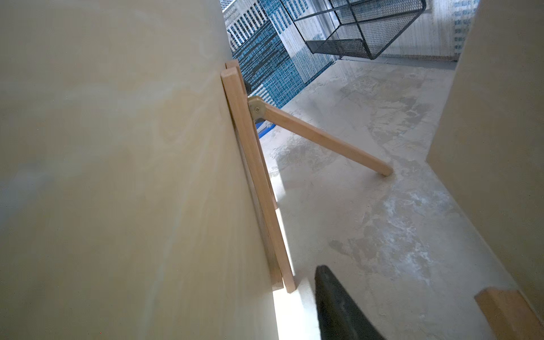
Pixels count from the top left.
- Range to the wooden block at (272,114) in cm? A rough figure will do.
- 22 centimeters
